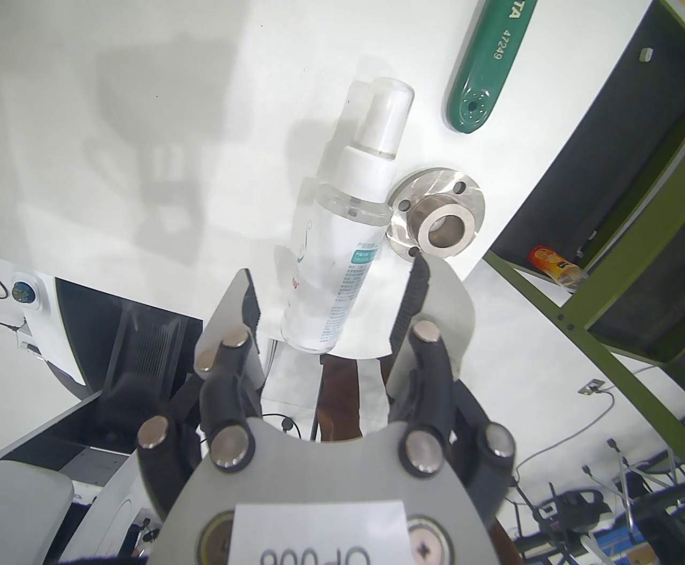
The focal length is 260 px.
I want to know how far pixel column 222, row 60 is from the camera. Answer in millimetres. A rough figure will do. Tell me briefly.
Its depth is about 111 mm.

Work out how far pixel column 55, row 186 is from the camera's viewpoint. Answer in millimetres. A rough figure will do. Tell me briefly.
Close to 137 mm.

Say which is more distant from the camera: pixel column 394, row 493 or pixel column 304, row 99. Tell me briefly.
Pixel column 304, row 99 is more distant.

In this picture, how far from the camera is pixel column 247, row 134 (millimetres)? A rough figure will do. Tell me briefly.
Around 127 mm.

